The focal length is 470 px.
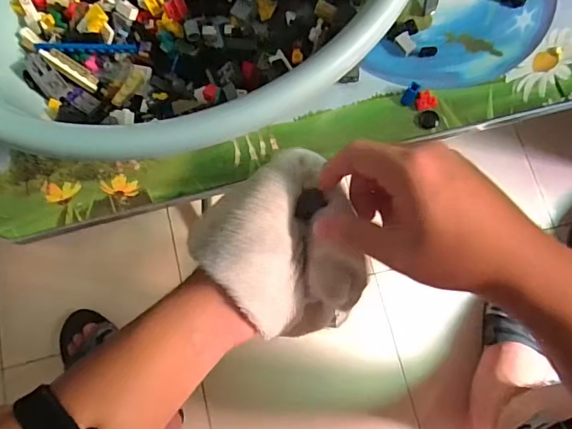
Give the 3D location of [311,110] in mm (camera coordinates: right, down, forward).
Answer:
(21, -83, 375)

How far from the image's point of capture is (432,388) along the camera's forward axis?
2.539ft

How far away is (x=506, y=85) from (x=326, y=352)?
0.571m

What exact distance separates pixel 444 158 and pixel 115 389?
23.3 centimetres

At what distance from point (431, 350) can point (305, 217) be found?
21.43 inches

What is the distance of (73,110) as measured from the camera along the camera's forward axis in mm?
353

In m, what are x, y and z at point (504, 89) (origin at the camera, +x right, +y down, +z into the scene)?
(0.175, -0.100, 0.374)

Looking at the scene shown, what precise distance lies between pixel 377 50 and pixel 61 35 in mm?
257

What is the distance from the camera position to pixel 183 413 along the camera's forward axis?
2.492ft

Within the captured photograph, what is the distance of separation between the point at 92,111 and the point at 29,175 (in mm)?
75

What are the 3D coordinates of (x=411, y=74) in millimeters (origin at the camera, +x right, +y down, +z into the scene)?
(101, -113, 377)

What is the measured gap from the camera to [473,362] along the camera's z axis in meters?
0.745

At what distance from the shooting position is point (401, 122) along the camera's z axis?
0.371 m

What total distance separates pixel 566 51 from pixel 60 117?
40.2 cm

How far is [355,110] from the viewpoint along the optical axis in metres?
0.374

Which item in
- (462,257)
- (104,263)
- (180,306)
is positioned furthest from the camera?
(104,263)

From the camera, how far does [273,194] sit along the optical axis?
306mm

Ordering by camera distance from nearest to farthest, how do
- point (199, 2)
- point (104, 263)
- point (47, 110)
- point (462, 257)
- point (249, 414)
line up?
point (462, 257) → point (47, 110) → point (199, 2) → point (249, 414) → point (104, 263)

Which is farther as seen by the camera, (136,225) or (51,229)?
(136,225)

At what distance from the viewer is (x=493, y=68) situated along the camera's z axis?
379 mm

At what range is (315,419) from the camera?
806 mm

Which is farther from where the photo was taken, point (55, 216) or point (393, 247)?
point (55, 216)

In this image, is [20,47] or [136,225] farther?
[136,225]
